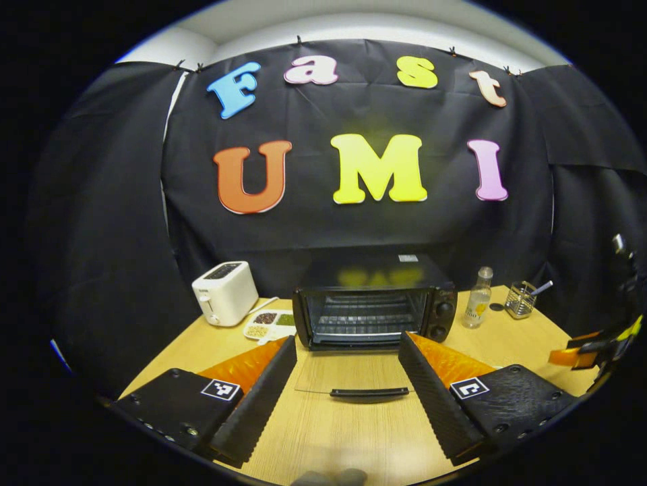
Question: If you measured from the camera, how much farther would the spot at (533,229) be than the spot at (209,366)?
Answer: 8.3 inches

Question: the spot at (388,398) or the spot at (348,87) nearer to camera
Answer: the spot at (388,398)

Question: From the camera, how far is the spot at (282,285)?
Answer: 29.6 inches

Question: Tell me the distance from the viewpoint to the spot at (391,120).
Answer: 24.4 inches

